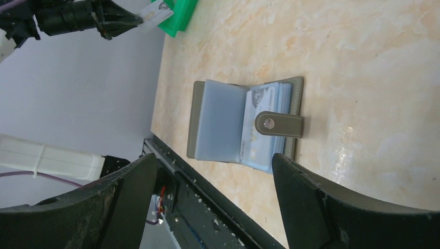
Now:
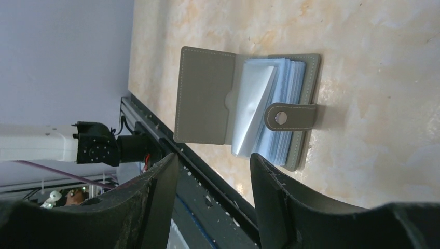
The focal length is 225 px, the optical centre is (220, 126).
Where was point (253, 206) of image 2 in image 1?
[259, 223]
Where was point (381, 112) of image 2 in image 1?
[352, 115]
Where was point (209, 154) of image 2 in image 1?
[218, 177]
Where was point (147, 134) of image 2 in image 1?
[164, 168]
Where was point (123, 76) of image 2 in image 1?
[147, 119]
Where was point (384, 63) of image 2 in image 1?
[349, 76]
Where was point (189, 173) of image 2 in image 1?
[200, 200]
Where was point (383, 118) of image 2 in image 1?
[354, 119]
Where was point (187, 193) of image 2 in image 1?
[197, 220]
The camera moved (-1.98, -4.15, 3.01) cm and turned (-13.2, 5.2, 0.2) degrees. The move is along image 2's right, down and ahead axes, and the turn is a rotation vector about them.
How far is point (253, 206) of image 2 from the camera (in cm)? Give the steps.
Match in image 1: (259, 223)
Lens distortion: small
Without the rotation = (259, 223) rotated by (13.2, -5.2, -0.2) degrees = (236, 165)
Disparity in y = 165 - 206 = -41 px
Pixels from centre = 165 - 126 = 39 px
Depth = (focal length * move down - pixels from centre * move ahead) / disparity = (225 * (-4.15) - 39 * 3.01) / (-41) = (-933.75 - 117.39) / (-41) = -1051.14 / (-41) = 25.6 cm
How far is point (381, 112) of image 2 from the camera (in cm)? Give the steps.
Match in image 1: (352, 115)
Lens distortion: small
Without the rotation = (352, 115) rotated by (13.2, -5.2, -0.2) degrees = (330, 63)
Disparity in x = 330 - 381 = -51 px
Pixels from centre = 330 - 220 = 110 px
Depth = (focal length * move right - pixels from centre * move ahead) / disparity = (225 * (-1.98) - 110 * 3.01) / (-51) = (-445.5 - 331.1) / (-51) = -776.6 / (-51) = 15.2 cm
